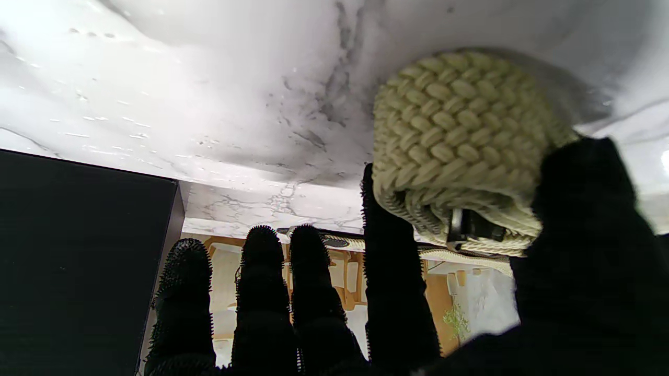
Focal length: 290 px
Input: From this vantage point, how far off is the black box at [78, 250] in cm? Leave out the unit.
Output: 15.7
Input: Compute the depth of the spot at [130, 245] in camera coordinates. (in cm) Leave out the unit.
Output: 16.8
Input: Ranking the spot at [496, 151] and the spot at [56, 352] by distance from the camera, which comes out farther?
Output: spot at [56, 352]
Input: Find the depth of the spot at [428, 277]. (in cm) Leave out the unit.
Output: 98.5
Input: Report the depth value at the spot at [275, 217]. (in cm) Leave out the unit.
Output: 28.8
